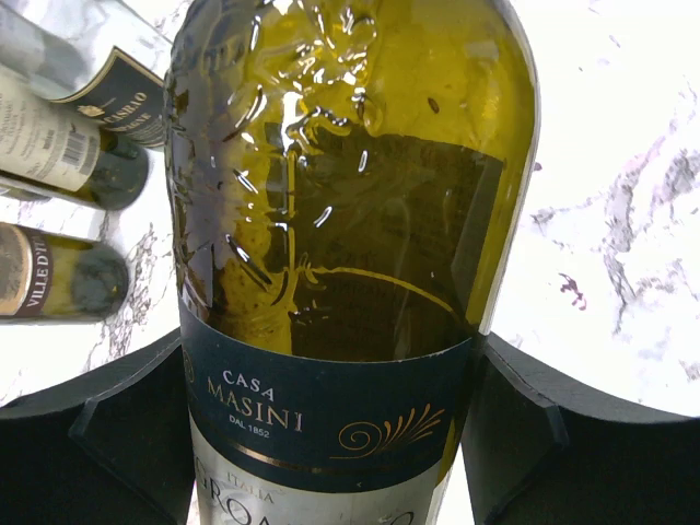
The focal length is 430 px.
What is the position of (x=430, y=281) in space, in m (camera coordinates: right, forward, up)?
(0.013, 0.070, -0.002)

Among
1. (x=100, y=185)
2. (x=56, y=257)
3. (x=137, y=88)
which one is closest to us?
(x=137, y=88)

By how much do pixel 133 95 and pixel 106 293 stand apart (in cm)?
16.3

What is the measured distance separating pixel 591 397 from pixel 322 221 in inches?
2.27

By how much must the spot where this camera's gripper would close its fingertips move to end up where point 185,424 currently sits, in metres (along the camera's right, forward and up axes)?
(-0.038, -0.036, -0.023)

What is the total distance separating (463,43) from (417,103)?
0.01 metres

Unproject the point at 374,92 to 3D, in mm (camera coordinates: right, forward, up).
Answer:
(3, 62, 25)

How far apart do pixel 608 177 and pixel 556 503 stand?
0.24 m

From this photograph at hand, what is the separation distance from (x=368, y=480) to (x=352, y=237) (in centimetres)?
4.6

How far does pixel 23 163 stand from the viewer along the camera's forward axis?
291 mm

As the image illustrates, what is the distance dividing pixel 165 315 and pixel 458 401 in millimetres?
322

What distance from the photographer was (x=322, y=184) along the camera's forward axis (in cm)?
6.3

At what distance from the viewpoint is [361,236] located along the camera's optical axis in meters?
0.07

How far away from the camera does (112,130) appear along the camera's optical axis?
317 millimetres

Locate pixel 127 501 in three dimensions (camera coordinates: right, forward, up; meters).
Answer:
(-0.045, 0.085, -0.047)

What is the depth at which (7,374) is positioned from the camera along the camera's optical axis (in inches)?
16.27

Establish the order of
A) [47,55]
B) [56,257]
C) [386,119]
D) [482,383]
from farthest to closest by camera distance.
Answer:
1. [56,257]
2. [47,55]
3. [482,383]
4. [386,119]

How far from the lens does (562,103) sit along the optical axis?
27.2 cm

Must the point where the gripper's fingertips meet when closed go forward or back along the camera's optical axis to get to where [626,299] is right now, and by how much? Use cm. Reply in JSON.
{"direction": "forward", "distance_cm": 9.9}

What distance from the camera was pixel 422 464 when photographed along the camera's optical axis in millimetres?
86

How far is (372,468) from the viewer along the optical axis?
0.257 feet

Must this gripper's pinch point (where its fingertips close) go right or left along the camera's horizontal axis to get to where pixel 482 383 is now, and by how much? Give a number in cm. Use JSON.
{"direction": "right", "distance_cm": 3.9}

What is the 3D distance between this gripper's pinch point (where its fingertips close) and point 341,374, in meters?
0.08

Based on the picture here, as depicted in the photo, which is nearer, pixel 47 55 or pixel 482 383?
pixel 482 383

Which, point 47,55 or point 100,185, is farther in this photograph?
point 100,185

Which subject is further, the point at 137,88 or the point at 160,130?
the point at 160,130

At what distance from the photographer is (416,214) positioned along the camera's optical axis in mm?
66
